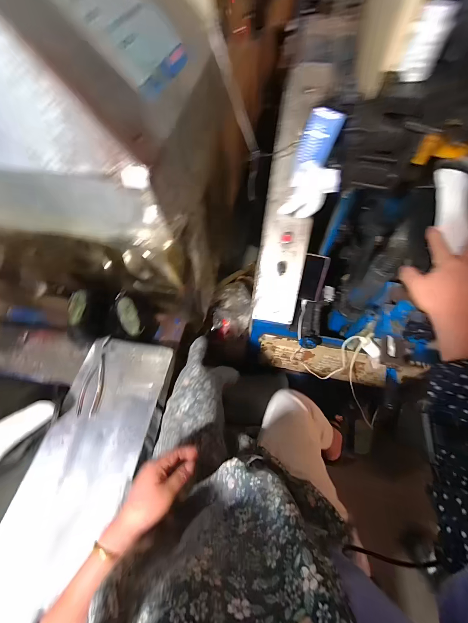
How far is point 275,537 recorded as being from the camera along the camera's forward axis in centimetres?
29.5

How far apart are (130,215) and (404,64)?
53.8 centimetres

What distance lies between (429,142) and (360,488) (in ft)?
4.215

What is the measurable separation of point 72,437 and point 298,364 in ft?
2.651

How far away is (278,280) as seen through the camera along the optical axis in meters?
0.849

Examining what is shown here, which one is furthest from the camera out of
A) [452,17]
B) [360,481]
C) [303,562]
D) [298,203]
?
[360,481]

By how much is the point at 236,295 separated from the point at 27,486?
82.2cm

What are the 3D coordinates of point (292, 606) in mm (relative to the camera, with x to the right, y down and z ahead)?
(48, 244, 220)

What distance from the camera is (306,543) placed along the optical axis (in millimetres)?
270

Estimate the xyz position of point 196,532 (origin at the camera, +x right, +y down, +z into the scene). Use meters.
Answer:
(-0.048, 0.287, 0.346)

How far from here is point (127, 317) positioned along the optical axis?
2.420 ft

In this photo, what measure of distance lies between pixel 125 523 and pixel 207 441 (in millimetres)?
208

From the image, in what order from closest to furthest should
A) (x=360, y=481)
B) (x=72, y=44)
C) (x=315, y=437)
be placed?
(x=72, y=44)
(x=315, y=437)
(x=360, y=481)

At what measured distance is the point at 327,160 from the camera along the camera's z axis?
0.706m

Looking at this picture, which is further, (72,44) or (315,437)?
(315,437)

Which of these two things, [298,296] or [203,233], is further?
[298,296]

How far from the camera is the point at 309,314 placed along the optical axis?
91.4 centimetres

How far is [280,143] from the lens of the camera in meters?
0.799

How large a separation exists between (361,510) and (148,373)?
112.4 centimetres

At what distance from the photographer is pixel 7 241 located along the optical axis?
0.728m

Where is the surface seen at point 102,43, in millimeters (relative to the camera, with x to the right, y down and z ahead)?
(-195, -398, 395)

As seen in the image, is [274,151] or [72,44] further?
[274,151]

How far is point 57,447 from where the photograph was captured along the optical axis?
1.932 ft
